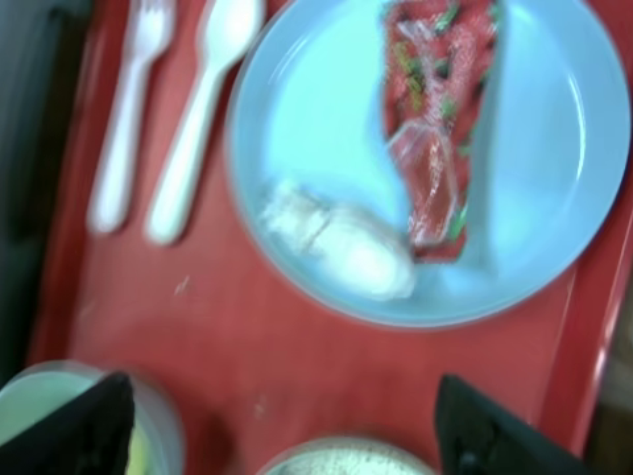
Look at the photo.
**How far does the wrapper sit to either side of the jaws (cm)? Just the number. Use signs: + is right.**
7.6

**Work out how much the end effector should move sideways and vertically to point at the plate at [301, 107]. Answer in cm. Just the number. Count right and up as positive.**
(0.9, 3.7)

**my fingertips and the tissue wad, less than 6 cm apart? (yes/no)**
No

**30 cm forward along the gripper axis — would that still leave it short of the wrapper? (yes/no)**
No

